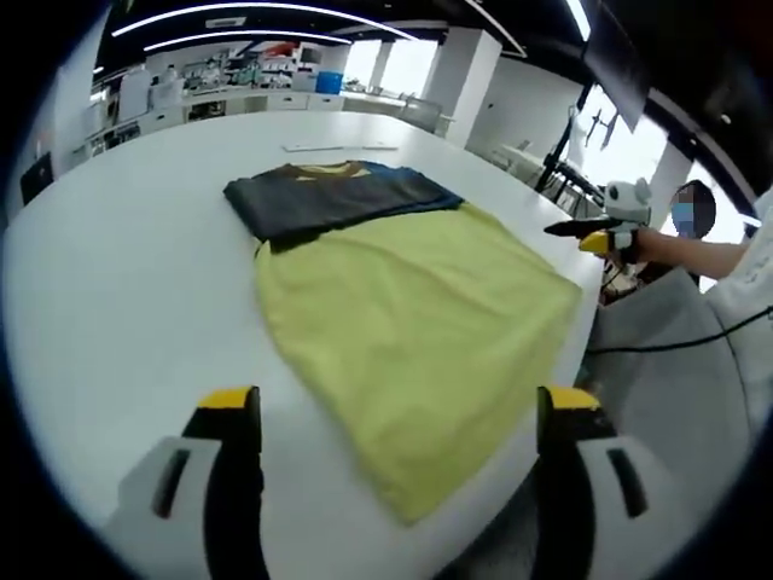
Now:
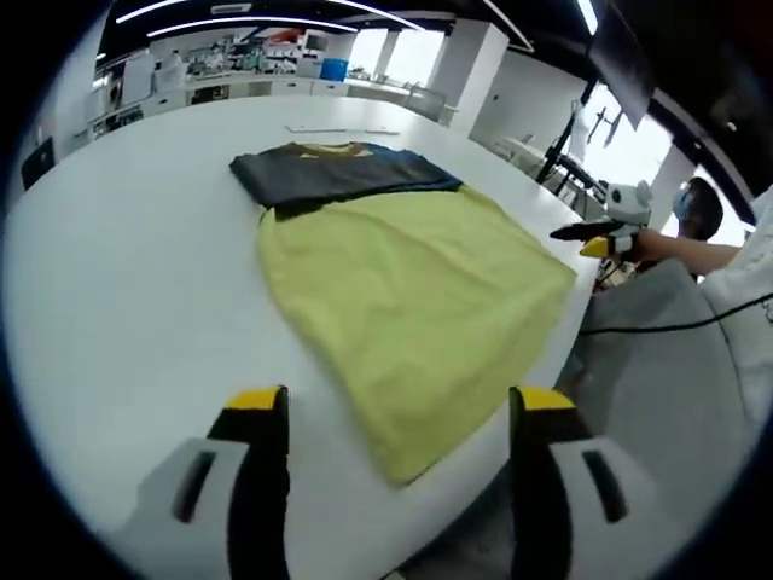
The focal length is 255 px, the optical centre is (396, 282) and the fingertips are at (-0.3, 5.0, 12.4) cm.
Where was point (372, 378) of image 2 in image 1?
[377, 423]
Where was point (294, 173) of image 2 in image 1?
[290, 199]
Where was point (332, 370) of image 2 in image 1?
[335, 415]
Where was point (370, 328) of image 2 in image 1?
[373, 369]
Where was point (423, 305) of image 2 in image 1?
[425, 340]
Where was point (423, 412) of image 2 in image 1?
[429, 452]
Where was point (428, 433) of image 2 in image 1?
[435, 474]
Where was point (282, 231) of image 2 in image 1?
[278, 265]
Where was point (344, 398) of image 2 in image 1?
[349, 442]
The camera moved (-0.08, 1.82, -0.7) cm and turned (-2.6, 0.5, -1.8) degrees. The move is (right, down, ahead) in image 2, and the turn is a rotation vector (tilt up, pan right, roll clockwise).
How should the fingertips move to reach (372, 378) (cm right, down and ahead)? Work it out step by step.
Same point in image 1: (377, 423)
Lens distortion: too large to triangulate
Estimated depth ≈ 14.1 cm
Right of the camera ≈ -1.4 cm
Down from the camera ≈ 5.6 cm
Offset = (right, down, depth) - fingertips = (-1.4, 5.6, 14.1) - (-0.3, 5.0, 12.4) = (-1.1, 0.6, 1.7) cm
Is that point where the fingertips would close? no
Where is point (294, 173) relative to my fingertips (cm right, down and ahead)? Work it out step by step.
Same point in image 1: (290, 199)
Lens distortion: too large to triangulate
Estimated depth ≈ 27.5 cm
Right of the camera ≈ -12.6 cm
Down from the camera ≈ -13.5 cm
Offset = (right, down, depth) - fingertips = (-12.6, -13.5, 27.5) - (-0.3, 5.0, 12.4) = (-12.3, -18.5, 15.1) cm
Is that point where the fingertips would close? no
